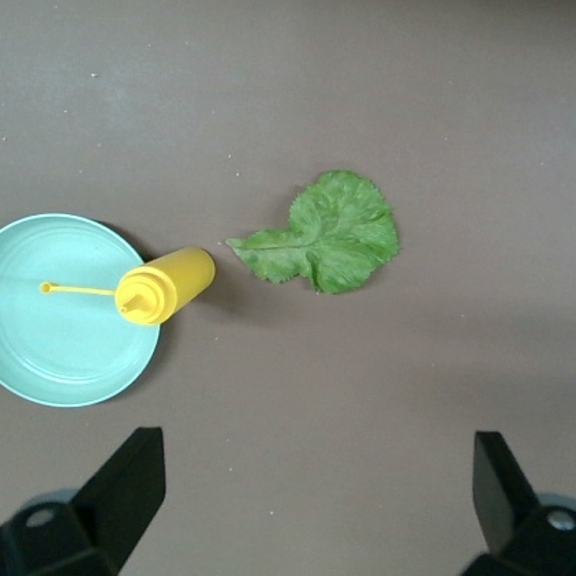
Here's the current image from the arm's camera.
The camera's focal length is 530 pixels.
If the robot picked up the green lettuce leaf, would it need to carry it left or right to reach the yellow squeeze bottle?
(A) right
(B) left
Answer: B
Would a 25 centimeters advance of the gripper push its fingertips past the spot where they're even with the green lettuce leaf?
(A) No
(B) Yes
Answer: A
